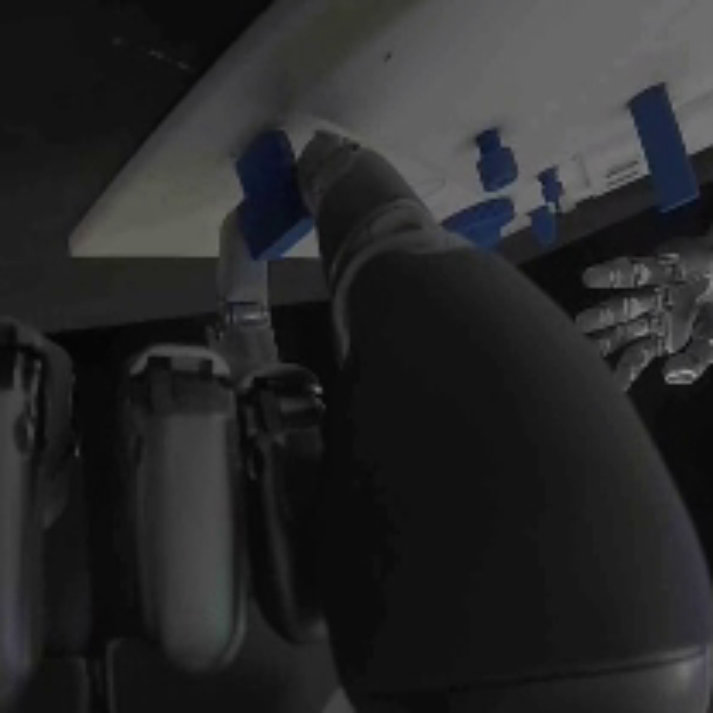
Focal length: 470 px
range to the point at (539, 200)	0.336 m
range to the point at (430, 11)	0.079 m
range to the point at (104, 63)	0.089 m
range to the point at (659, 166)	0.145 m
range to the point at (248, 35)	0.096 m
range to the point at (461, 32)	0.088 m
